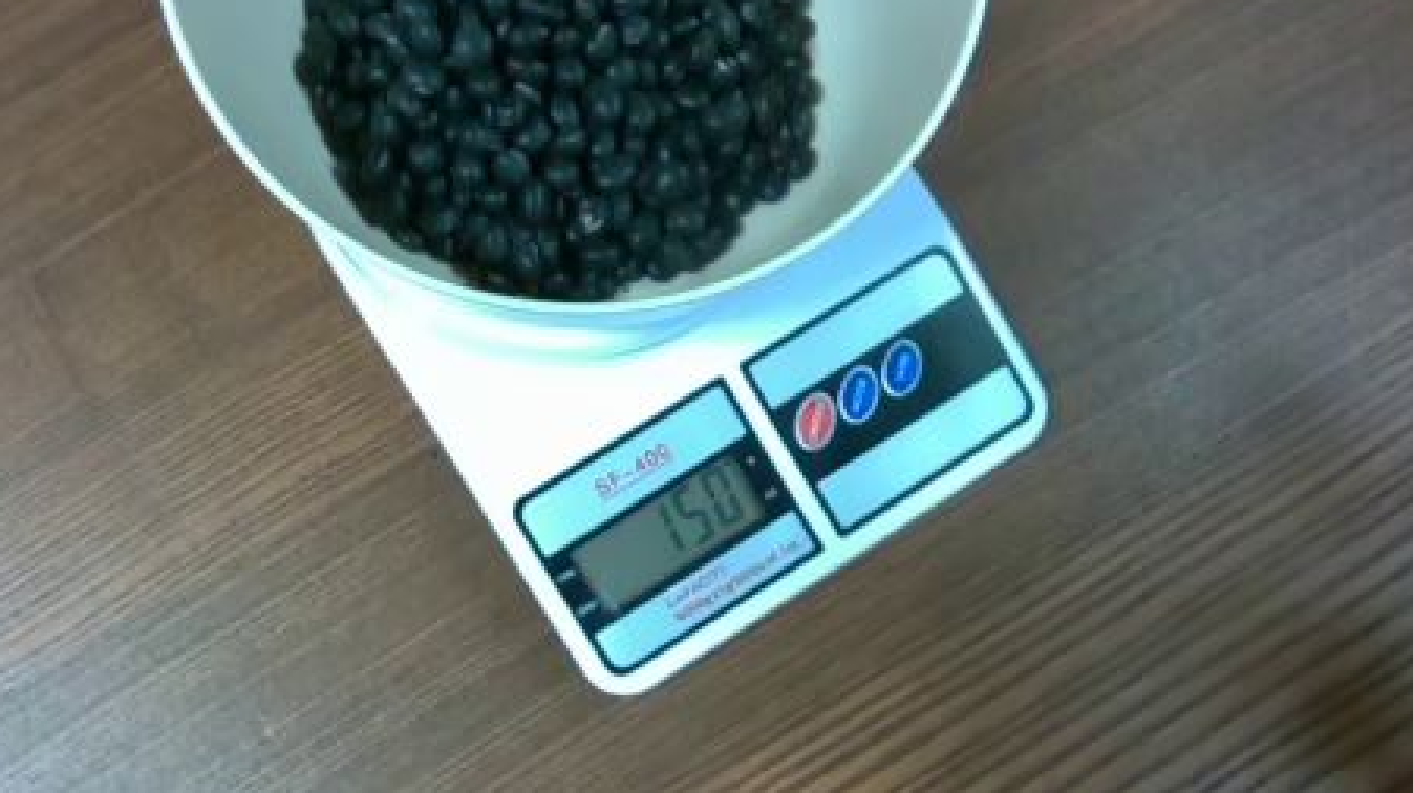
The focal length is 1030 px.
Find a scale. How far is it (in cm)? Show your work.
Position in the image: (697, 467)
Edges: (468, 483), (933, 198)
Span in the image = √((933 − 468)² + (483 − 198)²) = 545 px
True span ≈ 15.1 cm
Depth = focal length × true span ÷ span in the image = 1030 × 15.1 ÷ 545 = 28.5 cm
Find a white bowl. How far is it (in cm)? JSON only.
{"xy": [895, 11], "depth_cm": 23.7}
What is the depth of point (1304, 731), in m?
0.304
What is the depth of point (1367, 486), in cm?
31.0
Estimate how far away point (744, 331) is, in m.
0.278
